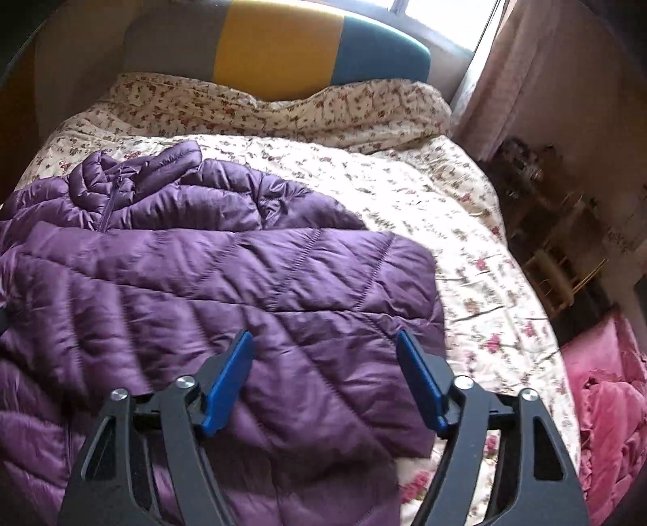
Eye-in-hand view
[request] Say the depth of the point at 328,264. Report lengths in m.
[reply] Around 0.163 m.
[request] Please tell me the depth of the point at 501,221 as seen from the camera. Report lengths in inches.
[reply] Around 21.7 in.
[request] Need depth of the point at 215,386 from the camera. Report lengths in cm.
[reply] Around 7.0 cm.
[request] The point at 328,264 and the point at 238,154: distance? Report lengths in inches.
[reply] Around 13.7 in.
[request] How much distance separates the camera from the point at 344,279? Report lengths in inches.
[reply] Around 6.1 in.
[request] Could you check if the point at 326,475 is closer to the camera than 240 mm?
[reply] Yes.
